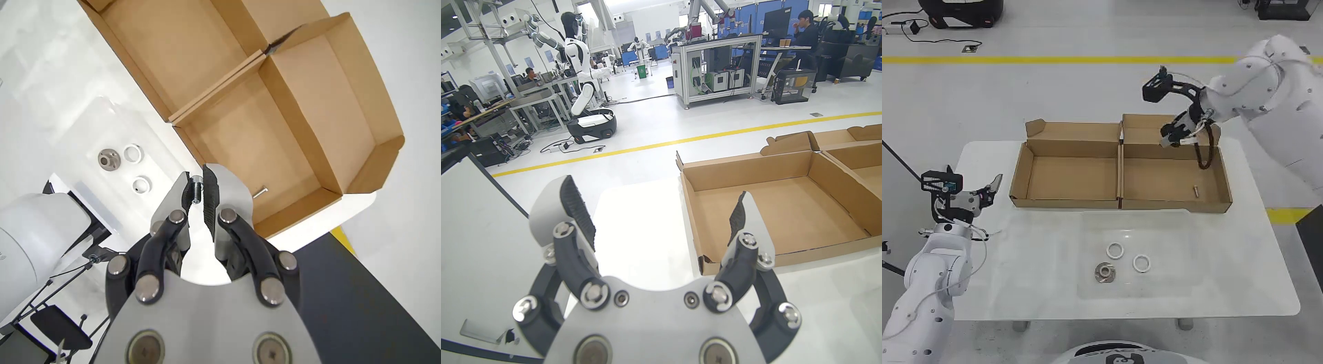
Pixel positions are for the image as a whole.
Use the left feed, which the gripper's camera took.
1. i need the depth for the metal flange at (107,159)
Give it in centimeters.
39.2 cm
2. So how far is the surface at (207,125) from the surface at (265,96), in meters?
0.141 m
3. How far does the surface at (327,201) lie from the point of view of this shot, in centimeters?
33.9 cm
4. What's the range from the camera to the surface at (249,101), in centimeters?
35.5 cm
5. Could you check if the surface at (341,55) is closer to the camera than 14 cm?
nope
